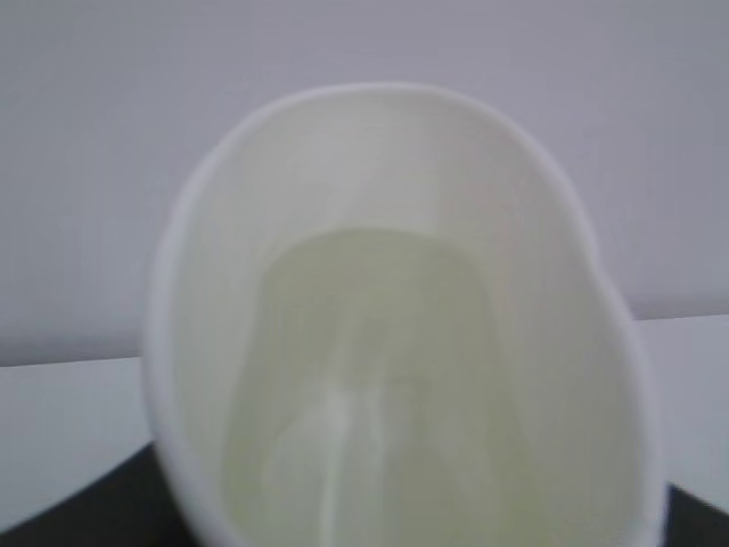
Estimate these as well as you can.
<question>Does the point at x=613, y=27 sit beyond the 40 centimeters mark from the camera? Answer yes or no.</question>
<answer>no</answer>
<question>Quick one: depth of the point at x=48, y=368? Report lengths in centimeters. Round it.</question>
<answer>34 centimeters</answer>
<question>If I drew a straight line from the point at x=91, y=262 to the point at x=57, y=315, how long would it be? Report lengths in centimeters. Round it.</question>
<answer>5 centimeters</answer>
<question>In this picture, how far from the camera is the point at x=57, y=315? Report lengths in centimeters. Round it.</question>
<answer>35 centimeters</answer>
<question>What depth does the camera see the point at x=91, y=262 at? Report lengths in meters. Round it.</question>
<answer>0.33 meters</answer>
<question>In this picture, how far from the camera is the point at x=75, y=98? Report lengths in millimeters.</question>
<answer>263 millimeters</answer>
